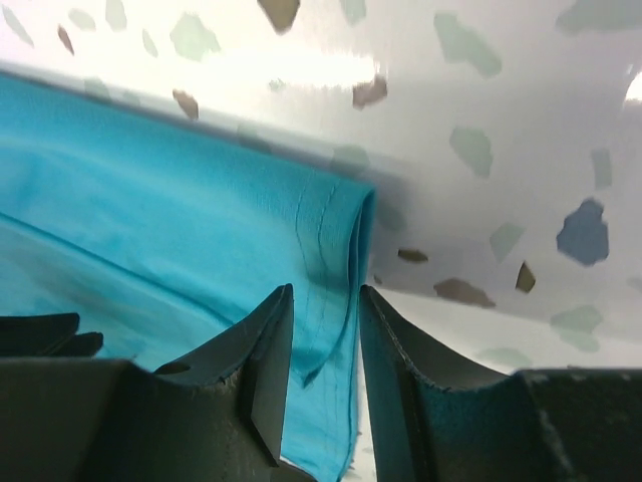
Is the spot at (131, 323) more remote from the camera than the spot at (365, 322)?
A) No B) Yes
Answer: B
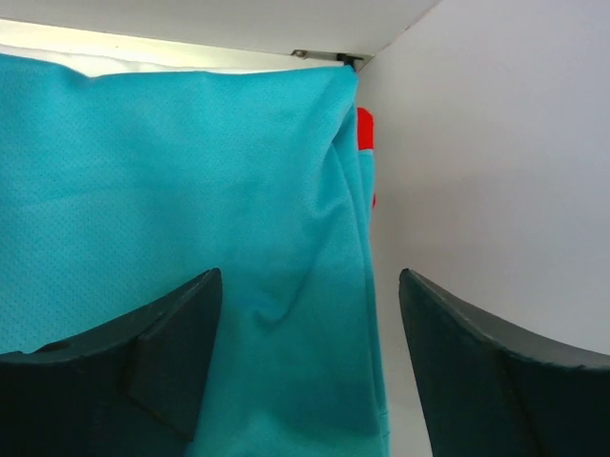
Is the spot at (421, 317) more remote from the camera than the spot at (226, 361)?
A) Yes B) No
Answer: B
